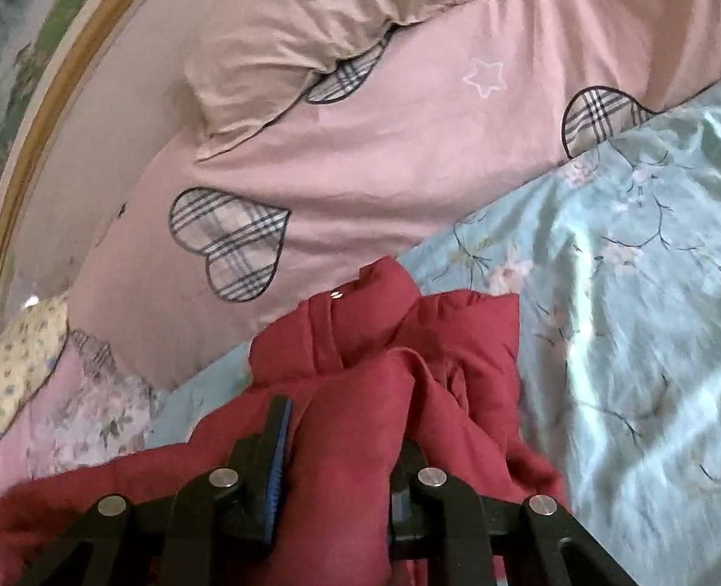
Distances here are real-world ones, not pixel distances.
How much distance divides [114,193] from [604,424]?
100.3 centimetres

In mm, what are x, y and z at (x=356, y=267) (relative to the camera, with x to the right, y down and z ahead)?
(-6, -38, 559)

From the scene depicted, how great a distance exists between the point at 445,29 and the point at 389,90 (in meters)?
0.125

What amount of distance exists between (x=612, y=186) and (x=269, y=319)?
54.1 centimetres

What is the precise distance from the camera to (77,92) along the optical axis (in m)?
0.602

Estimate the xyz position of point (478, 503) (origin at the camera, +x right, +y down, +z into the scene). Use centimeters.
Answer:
(2.7, 4.5, 7.0)

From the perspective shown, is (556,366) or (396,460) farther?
(556,366)

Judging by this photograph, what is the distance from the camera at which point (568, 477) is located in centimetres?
20.9

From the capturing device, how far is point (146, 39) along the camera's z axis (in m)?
0.546

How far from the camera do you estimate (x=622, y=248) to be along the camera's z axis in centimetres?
31.4

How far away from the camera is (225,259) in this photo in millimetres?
547

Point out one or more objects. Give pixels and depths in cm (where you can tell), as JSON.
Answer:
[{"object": "framed painting", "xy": [0, 75]}, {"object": "sheet", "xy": [680, 288]}, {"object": "jacket", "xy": [376, 379], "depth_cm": 11.0}, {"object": "beige pillow", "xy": [346, 3], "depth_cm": 38.1}]

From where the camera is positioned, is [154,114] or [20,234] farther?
[20,234]

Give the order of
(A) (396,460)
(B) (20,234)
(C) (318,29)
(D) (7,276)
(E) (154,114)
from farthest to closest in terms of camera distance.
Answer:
(D) (7,276) > (B) (20,234) > (E) (154,114) > (C) (318,29) > (A) (396,460)

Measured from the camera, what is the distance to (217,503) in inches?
2.65

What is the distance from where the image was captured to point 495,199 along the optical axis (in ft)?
1.543

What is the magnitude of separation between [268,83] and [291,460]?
49.6cm

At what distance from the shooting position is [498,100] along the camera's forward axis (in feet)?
1.378
